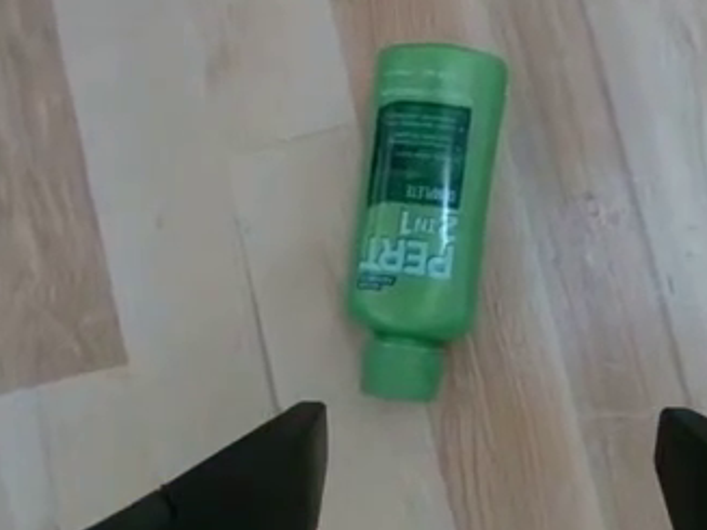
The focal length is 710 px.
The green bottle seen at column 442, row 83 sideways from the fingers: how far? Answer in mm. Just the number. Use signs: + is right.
-7
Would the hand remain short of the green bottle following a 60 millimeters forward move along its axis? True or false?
True
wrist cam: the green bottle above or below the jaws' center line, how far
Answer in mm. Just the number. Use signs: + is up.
48
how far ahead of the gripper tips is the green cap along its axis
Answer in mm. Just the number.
81
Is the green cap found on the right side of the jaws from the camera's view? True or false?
False
